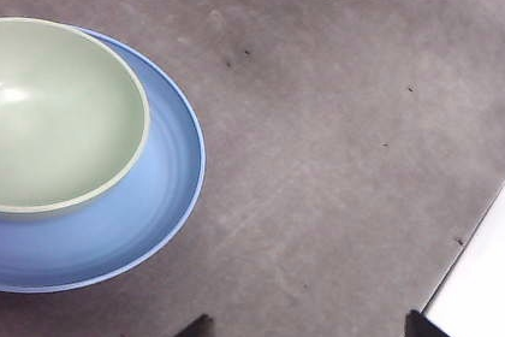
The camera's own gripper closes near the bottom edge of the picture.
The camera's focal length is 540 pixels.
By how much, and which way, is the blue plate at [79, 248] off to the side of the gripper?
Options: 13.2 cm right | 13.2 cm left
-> 13.2 cm left
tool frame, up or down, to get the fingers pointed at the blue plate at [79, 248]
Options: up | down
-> down
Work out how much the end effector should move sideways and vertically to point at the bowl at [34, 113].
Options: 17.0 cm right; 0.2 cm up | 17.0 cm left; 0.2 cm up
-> 17.0 cm left; 0.2 cm up
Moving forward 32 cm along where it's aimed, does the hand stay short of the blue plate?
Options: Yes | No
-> No
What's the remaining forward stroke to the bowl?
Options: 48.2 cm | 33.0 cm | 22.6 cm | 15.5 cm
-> 22.6 cm
